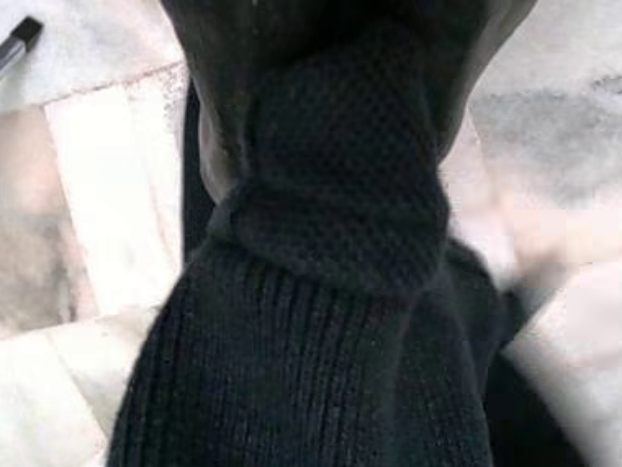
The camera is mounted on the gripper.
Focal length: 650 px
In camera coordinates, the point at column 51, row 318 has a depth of 36.3 inches.
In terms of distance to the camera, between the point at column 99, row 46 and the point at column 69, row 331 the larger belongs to the point at column 69, row 331.
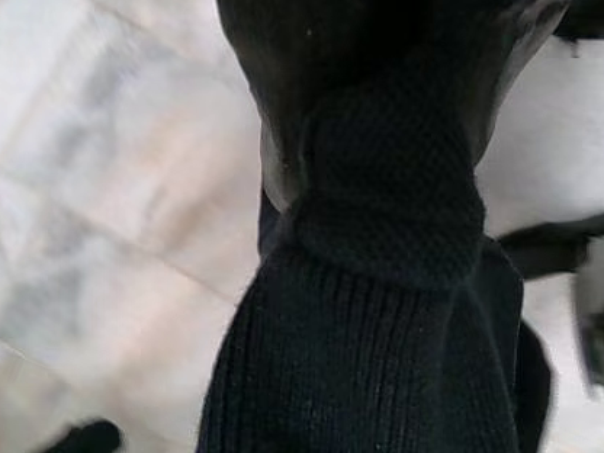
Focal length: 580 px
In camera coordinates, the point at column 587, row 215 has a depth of 26.1 inches.
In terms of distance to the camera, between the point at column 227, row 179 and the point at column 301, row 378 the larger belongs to the point at column 227, row 179.
